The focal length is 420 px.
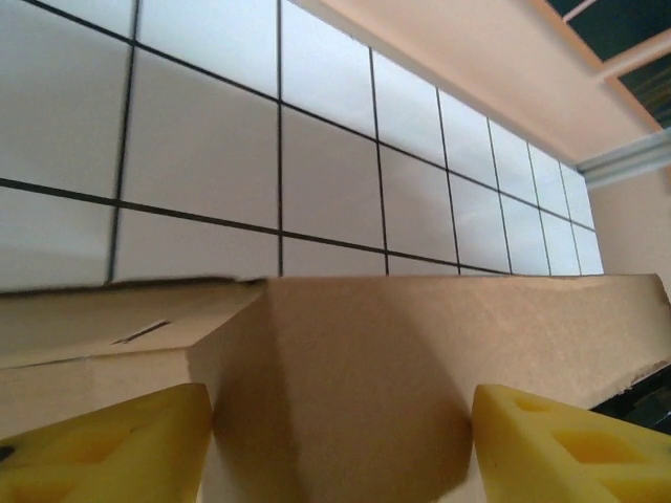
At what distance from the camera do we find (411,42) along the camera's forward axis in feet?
1.378

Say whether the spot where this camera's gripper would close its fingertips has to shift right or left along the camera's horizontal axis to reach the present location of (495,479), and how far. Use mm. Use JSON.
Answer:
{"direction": "right", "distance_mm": 31}

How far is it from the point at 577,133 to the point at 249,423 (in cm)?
70.7

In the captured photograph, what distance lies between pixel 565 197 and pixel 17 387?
0.668m

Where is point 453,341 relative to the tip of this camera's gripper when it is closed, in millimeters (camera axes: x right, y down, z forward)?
(29, -12, 10)

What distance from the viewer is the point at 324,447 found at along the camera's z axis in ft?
0.238

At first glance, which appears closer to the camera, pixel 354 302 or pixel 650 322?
pixel 354 302

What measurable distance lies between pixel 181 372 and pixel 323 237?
0.132 metres

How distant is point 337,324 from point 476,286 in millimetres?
55

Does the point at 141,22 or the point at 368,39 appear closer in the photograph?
the point at 141,22

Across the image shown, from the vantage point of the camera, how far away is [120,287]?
0.207m

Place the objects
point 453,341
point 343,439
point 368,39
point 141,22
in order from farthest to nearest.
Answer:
point 368,39, point 141,22, point 453,341, point 343,439

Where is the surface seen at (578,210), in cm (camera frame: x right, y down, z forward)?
(37.9, -6.8, 63.7)

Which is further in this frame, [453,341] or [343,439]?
[453,341]

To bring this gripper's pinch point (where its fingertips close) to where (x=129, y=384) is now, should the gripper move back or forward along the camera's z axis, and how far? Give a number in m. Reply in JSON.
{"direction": "forward", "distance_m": 0.106}

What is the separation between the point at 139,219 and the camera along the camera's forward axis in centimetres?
22.1

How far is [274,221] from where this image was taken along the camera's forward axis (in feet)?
0.903

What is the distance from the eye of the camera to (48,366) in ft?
0.596

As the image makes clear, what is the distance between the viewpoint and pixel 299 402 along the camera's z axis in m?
0.074

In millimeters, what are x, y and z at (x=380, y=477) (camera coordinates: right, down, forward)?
(9, 41, 76)

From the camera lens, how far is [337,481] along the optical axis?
71 millimetres

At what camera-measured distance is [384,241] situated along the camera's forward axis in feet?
1.113

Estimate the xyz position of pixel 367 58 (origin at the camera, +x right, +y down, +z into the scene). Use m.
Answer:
(0.031, -0.180, 0.380)

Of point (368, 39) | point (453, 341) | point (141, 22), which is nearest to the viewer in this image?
point (453, 341)

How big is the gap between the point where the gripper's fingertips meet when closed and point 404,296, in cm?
2.9

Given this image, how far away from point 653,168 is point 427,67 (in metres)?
0.483

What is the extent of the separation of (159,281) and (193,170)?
7.0 cm
